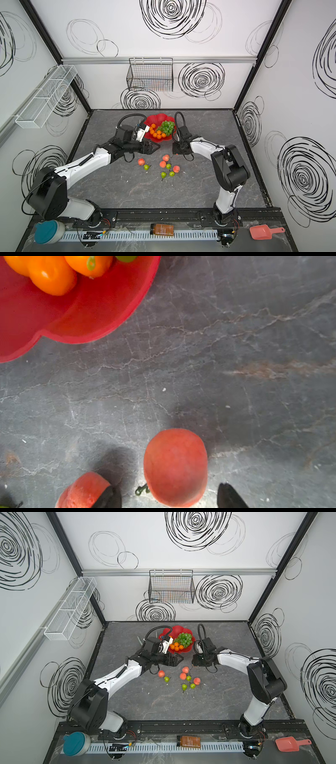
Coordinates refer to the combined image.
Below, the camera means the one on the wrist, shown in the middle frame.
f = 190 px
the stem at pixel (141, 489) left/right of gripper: left
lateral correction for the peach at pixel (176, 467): 0.5 centimeters right
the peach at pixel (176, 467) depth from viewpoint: 10.5 centimeters
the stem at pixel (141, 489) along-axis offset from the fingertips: 4.0 centimeters
